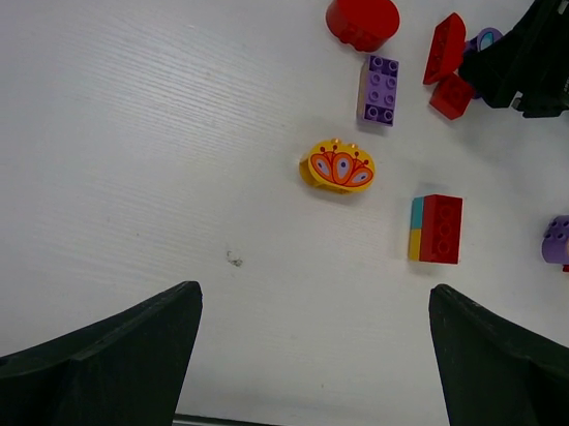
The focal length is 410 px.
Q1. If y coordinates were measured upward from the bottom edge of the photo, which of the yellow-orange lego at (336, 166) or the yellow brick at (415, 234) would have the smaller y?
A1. the yellow brick

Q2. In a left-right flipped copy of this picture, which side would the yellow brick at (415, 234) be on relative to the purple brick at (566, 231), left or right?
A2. right

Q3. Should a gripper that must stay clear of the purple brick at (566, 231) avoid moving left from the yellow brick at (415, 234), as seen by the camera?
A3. no

